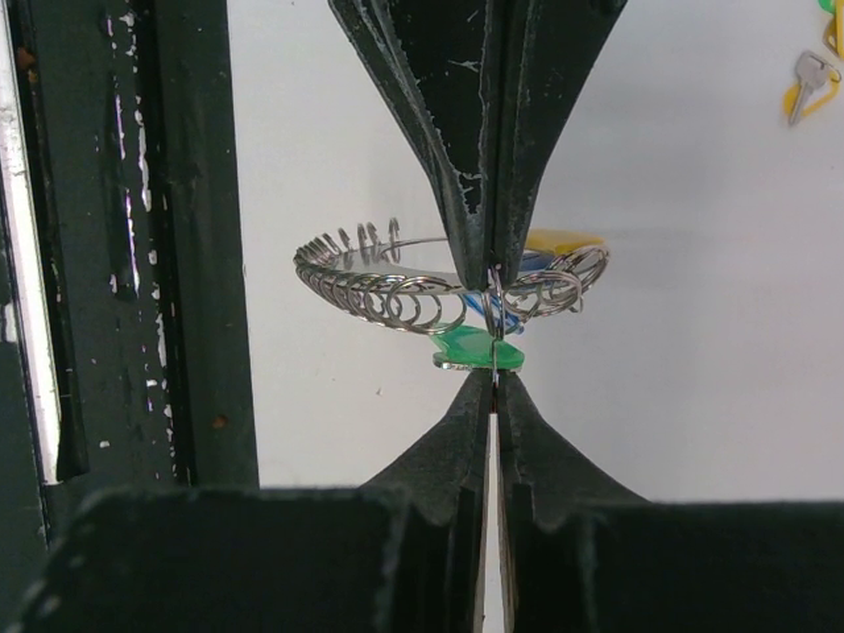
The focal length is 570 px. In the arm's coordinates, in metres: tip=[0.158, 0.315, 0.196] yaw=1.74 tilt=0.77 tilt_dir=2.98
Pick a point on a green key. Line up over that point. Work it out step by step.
Green key: at (464, 342)
Where the gripper would land: (392, 293)
Error right in the picture ≈ -0.006 m, ignoring height (the point only appears right of the landing spot because of the viewpoint)
Error up in the picture ≈ 0.010 m, ignoring height (the point only appears below the landing spot because of the viewpoint)
Picture right, in the arm's axes = (cos(yaw), sin(yaw)) = (cos(1.74), sin(1.74)) = (-0.168, 0.986)
Picture up, in the arm's axes = (-sin(yaw), cos(yaw)) = (-0.986, -0.168)
Move = error right * picture right + error up * picture up = -0.006 * (-0.168, 0.986) + 0.010 * (-0.986, -0.168) = (-0.009, -0.008) m
New position = tip + move = (0.158, 0.315) + (-0.009, -0.008) = (0.149, 0.307) m
Length of the move = sqrt((-0.009)^2 + (-0.008)^2) = 0.012 m
Lined up before moving (within 0.02 m)? 0.012 < 0.02, so yes
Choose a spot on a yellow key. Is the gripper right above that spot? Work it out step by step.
Yellow key: at (826, 98)
Where the gripper would land: (392, 293)
Error right in the picture ≈ 0.317 m
Error up in the picture ≈ 0.129 m
Picture right, in the arm's axes = (cos(yaw), sin(yaw)) = (cos(1.74), sin(1.74)) = (-0.168, 0.986)
Picture up, in the arm's axes = (-sin(yaw), cos(yaw)) = (-0.986, -0.168)
Move = error right * picture right + error up * picture up = 0.317 * (-0.168, 0.986) + 0.129 * (-0.986, -0.168) = (-0.180, 0.291) m
New position = tip + move = (0.158, 0.315) + (-0.180, 0.291) = (-0.022, 0.606) m
Length of the move = sqrt((-0.180)^2 + 0.291^2) = 0.342 m
Lined up (within 0.02 m)? 0.342 >= 0.02, so no
